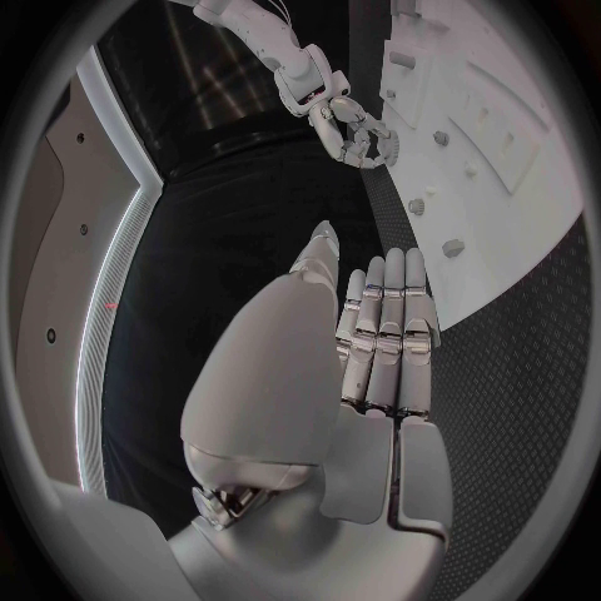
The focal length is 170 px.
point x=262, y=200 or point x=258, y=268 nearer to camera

point x=258, y=268

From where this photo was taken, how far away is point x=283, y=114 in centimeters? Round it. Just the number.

102

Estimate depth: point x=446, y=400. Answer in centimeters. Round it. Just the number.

19

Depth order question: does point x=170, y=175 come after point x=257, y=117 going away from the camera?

Yes.

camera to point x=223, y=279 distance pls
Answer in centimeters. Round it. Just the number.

87

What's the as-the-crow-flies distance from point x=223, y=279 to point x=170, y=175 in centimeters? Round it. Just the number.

126

